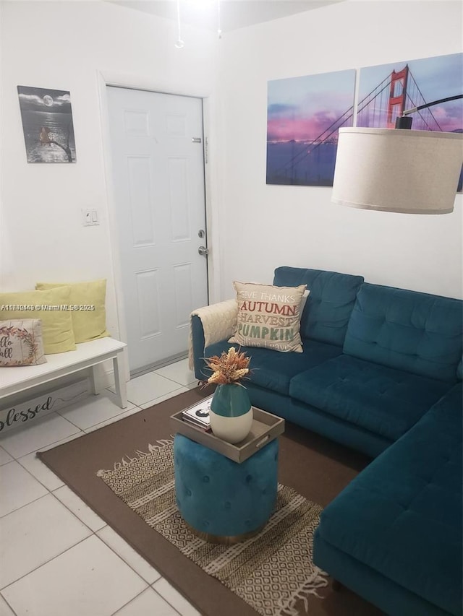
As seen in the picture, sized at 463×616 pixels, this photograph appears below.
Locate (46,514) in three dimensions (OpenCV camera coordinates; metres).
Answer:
(-0.90, 1.01, 2.21)

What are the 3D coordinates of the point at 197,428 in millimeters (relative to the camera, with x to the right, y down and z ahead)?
(-153, 536, 2016)

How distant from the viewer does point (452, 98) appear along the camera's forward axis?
130 centimetres

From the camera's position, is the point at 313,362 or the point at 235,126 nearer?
the point at 313,362

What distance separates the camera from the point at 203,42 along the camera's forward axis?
364 centimetres

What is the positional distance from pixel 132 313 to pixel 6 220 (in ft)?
3.97

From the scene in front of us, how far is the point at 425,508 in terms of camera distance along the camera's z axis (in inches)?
62.1

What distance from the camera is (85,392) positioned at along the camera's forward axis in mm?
3307

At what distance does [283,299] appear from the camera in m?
2.99

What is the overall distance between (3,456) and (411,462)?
2.23 meters

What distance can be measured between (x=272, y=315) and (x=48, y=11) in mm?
2305

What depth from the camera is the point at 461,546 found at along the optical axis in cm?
142

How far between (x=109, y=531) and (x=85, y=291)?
1557 mm

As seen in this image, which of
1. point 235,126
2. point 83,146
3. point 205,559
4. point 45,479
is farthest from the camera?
point 235,126

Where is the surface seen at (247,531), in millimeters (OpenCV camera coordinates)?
(72, 984, 1998)

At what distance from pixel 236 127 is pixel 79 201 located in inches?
59.2

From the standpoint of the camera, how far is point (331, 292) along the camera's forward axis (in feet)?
10.1

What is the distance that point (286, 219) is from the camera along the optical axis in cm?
363

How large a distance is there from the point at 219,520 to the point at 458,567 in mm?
947

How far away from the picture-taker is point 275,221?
3.71m

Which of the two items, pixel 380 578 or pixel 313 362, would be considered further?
pixel 313 362

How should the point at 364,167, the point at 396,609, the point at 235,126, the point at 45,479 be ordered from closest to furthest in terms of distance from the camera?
1. the point at 364,167
2. the point at 396,609
3. the point at 45,479
4. the point at 235,126
